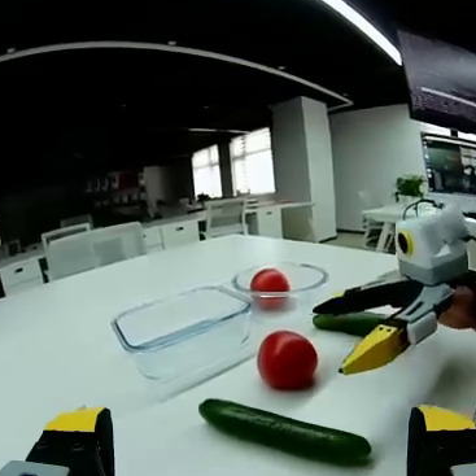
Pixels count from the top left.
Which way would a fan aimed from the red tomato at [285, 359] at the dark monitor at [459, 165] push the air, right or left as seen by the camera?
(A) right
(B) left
A

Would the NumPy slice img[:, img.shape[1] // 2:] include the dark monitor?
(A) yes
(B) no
A

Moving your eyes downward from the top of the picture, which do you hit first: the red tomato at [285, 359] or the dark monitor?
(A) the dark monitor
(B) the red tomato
A

